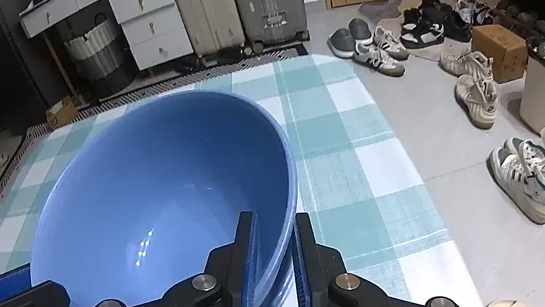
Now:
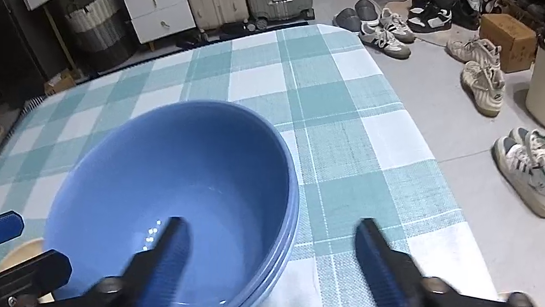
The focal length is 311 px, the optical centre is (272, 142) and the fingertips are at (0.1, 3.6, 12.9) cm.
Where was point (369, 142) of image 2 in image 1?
[363, 171]
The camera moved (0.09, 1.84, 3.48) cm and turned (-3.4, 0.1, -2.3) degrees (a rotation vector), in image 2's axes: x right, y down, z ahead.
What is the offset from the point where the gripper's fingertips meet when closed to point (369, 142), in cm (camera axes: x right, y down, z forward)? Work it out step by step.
In image 1: (363, 171)
Lens distortion: too large to triangulate
Depth by eye: about 34.3 cm
Right of the camera: about 11.0 cm
Down from the camera: about -0.1 cm
From the fingertips = (right, down, depth) - fingertips = (11.0, -0.1, 34.3) - (0.1, 3.6, 12.9) = (10.9, -3.7, 21.4) cm
Between the fingers? no
